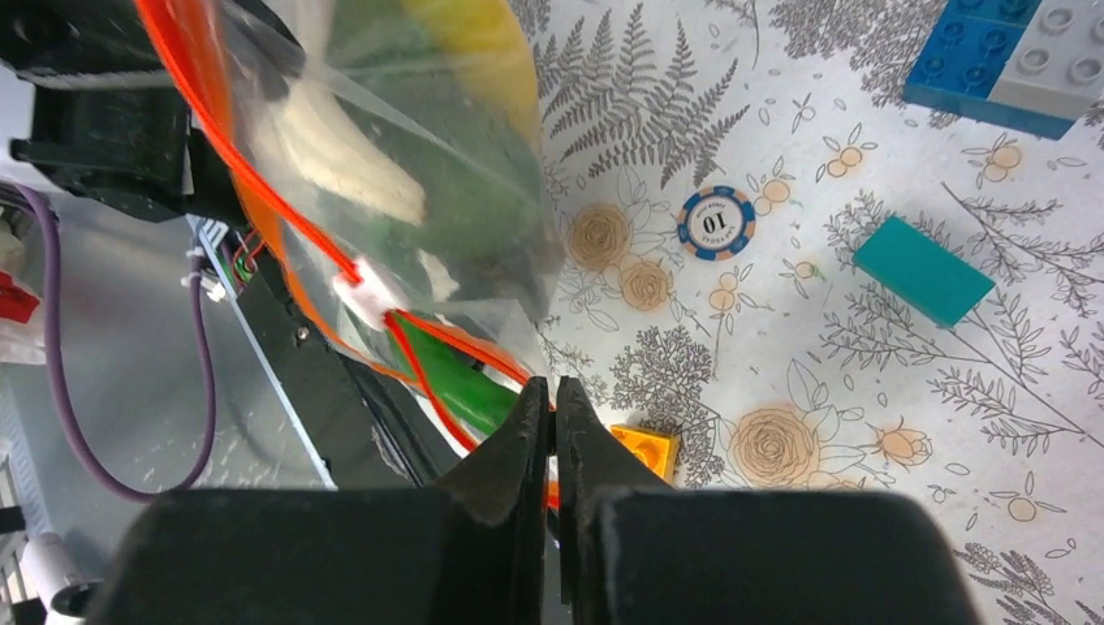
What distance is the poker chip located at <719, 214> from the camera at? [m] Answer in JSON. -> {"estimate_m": 0.294}
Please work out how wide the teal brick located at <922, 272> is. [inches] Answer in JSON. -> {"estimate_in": 1.1}
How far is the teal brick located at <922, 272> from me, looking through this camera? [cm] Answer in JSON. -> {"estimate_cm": 24.2}
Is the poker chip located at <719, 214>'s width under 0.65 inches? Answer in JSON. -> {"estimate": false}
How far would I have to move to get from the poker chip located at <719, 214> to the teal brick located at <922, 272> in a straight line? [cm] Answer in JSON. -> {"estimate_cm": 9.7}
